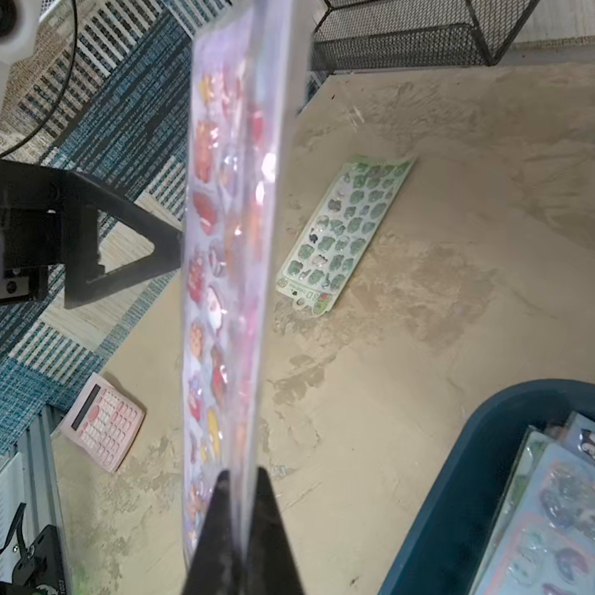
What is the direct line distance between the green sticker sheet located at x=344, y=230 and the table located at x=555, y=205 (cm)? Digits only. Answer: 19.4
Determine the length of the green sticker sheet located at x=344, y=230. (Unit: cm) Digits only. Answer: 19.2
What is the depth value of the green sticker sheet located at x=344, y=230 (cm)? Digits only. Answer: 48.0
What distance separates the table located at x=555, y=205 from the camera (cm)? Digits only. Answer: 34.4
